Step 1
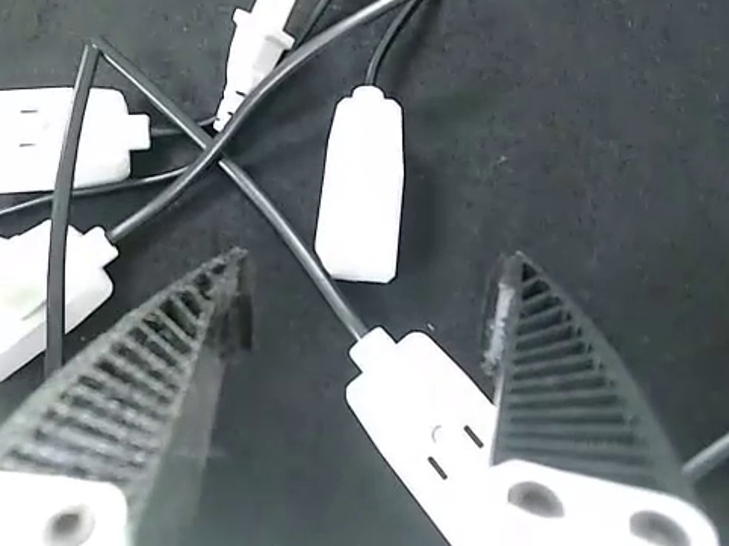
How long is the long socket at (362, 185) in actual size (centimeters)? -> The maximum extent of the long socket at (362, 185) is roughly 5.7 centimetres.
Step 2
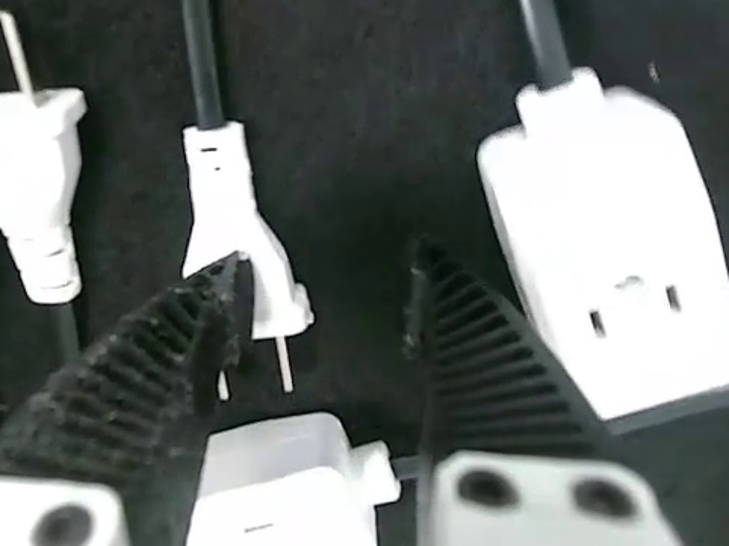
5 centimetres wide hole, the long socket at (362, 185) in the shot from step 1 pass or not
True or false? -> true
